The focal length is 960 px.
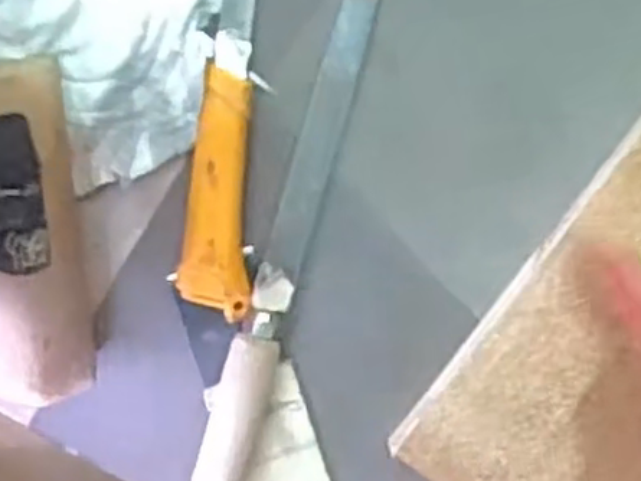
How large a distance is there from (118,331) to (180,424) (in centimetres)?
6.2

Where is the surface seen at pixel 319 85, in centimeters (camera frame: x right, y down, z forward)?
(-0.1, -8.3, 51.8)

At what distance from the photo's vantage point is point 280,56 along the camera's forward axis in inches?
20.51

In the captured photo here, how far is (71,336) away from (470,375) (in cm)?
21.9

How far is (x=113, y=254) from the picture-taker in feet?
1.714

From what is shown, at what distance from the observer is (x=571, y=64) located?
545 mm

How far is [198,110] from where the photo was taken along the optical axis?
20.02 inches

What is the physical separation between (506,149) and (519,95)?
3.0 cm

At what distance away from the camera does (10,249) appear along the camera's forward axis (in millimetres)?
487

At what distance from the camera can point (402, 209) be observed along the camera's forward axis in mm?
540

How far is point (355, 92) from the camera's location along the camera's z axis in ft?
1.722

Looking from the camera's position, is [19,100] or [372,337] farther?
[372,337]

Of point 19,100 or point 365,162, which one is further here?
point 365,162

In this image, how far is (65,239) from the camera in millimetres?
489

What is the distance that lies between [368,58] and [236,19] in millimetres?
74

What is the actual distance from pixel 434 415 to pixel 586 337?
95 mm

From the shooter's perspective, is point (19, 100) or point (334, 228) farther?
point (334, 228)

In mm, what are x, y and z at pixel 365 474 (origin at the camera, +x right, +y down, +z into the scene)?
(26, 135, 557)

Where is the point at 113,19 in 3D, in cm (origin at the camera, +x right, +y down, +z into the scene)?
(-10.6, -11.3, 48.6)

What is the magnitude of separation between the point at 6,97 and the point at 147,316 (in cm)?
14.3

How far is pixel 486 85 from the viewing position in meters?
0.542
